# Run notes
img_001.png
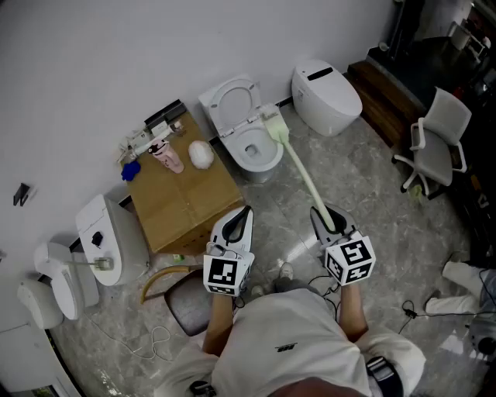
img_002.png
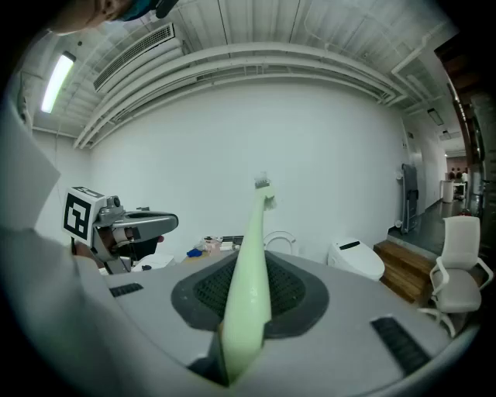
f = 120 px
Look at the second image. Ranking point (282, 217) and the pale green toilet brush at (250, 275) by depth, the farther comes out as point (282, 217).
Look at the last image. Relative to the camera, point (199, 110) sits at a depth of 1.20 m.
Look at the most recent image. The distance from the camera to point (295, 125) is 1.17 m.
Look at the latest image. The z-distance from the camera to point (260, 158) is 1.21 m.
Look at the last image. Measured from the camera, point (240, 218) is 1.25 m away.
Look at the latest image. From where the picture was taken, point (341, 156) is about 1.16 m away.
